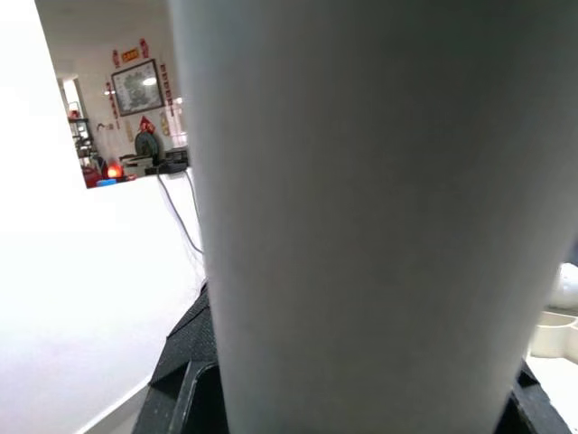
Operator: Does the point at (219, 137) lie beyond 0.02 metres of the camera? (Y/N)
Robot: Y
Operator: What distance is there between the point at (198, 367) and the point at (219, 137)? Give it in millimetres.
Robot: Around 41 millimetres
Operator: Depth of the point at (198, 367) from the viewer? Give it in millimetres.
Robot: Around 64 millimetres
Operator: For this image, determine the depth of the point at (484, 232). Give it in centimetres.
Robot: Around 5 centimetres
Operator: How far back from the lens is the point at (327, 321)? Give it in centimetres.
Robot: Around 5 centimetres
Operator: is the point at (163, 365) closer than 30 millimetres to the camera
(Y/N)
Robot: N
